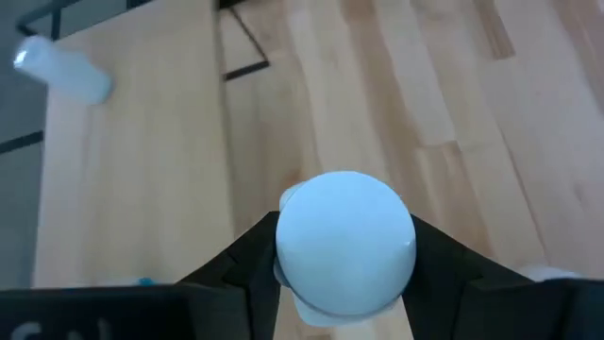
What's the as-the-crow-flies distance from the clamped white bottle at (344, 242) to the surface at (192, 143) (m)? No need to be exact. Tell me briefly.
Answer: roughly 0.20 m
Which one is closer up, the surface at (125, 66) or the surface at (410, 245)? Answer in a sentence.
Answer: It looks like the surface at (410, 245) is nearer.
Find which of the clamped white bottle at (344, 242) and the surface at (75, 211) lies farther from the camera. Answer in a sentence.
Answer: I'd go with the surface at (75, 211).
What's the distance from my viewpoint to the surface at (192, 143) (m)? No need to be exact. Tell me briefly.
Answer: 0.25 m from the camera.
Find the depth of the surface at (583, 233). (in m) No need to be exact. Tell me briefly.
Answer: Around 0.29 m.
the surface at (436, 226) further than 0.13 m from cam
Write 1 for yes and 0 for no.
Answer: 1
